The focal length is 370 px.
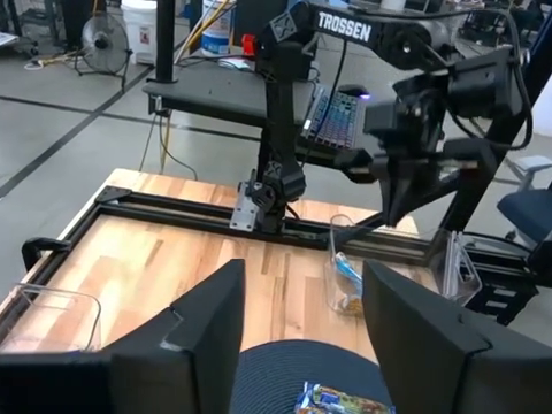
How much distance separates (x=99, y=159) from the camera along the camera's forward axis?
248.3 centimetres

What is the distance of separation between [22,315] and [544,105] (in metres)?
4.208

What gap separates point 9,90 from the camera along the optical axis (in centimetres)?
312.0

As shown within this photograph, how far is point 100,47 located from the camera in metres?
3.479

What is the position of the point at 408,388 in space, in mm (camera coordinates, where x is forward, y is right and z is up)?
(78, 28, -38)

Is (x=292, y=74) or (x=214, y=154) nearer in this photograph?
(x=292, y=74)

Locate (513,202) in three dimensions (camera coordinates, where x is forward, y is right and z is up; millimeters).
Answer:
(1904, 1209, 20)

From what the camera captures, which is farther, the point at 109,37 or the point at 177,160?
the point at 109,37

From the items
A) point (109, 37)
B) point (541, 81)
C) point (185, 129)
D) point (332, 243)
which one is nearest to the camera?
point (541, 81)

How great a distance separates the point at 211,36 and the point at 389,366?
1357 mm

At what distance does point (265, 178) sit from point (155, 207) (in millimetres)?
267

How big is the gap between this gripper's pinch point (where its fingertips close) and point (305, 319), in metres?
0.568

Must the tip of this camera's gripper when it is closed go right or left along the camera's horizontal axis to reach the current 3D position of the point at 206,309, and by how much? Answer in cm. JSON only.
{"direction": "left", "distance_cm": 2.2}

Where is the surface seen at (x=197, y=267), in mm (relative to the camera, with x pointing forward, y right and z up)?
(708, -151, -115)

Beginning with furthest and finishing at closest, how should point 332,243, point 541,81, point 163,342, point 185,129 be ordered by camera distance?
point 185,129 → point 332,243 → point 541,81 → point 163,342

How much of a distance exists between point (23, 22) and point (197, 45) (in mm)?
3645

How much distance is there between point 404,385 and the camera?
79mm

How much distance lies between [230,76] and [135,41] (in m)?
2.932

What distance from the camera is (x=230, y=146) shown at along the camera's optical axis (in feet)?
9.463

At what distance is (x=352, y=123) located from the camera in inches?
44.75

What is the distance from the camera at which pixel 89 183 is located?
225.7cm

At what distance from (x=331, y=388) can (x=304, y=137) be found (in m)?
0.648

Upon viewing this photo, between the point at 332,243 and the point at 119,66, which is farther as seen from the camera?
the point at 119,66

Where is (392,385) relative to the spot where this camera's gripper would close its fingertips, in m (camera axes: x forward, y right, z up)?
(-0.024, 0.018, -0.021)

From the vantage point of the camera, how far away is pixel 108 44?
3464mm

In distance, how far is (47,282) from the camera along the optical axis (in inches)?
24.68

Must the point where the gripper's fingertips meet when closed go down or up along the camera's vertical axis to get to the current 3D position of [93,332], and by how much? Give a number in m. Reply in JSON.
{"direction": "down", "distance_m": 0.174}
